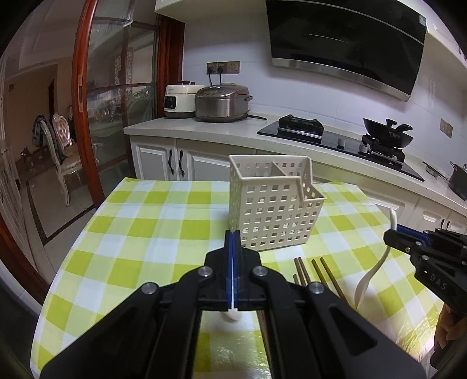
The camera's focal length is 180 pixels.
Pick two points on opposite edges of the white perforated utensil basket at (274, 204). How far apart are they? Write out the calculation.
Real span ≈ 16.1 cm
Edge pixels: (276, 247), (277, 155)
Span in the image = sqrt((277 - 276)^2 + (247 - 155)^2) = 92 px
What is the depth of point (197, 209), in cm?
40.1
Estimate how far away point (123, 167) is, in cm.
112.9
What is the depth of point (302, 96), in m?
0.966
